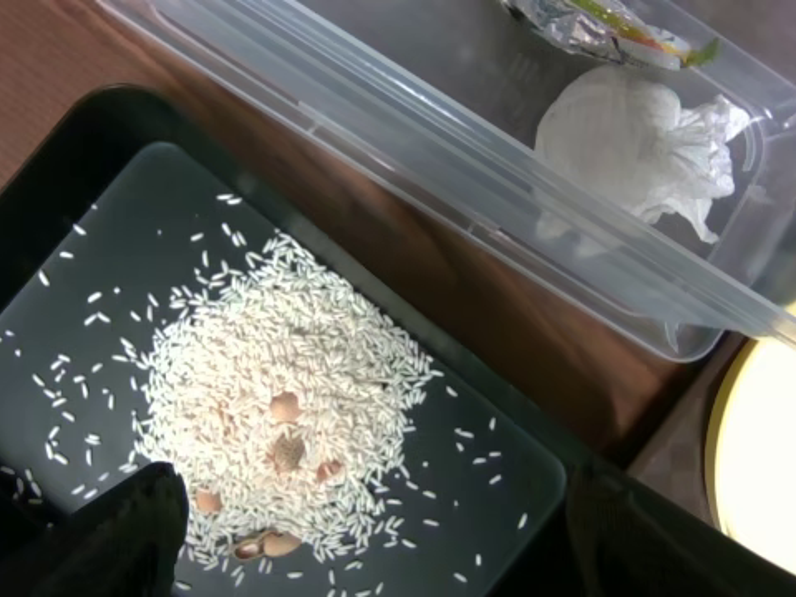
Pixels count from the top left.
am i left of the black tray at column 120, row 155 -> nope
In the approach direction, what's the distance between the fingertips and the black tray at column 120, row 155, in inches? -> Something like 6.6 inches.
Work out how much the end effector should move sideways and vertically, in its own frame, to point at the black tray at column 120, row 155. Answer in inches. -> Go 4.3 inches left and 1.0 inches up.
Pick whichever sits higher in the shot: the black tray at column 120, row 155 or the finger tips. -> In the shot, the black tray at column 120, row 155 appears higher than the finger tips.
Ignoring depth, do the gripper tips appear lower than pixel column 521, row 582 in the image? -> Nope.
